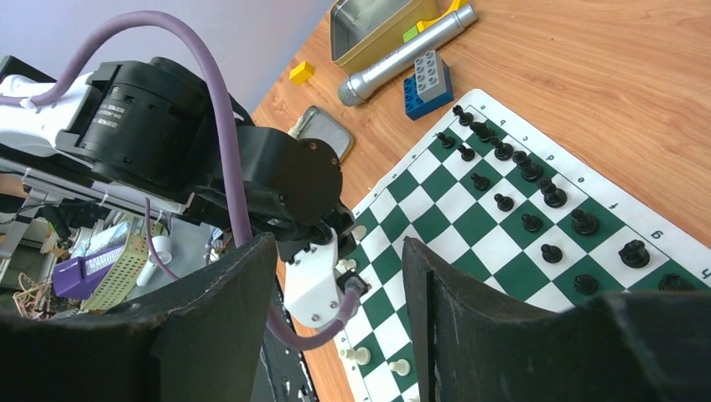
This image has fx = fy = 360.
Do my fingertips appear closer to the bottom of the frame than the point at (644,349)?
No.

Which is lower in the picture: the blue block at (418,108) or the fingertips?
The fingertips are lower in the picture.

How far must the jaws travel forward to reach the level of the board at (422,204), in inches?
It's 7.6 inches.

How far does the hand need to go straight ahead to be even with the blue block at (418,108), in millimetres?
It's 320 millimetres.

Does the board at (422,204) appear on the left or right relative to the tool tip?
Right, judging by the image.

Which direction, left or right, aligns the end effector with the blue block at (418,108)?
The answer is right.

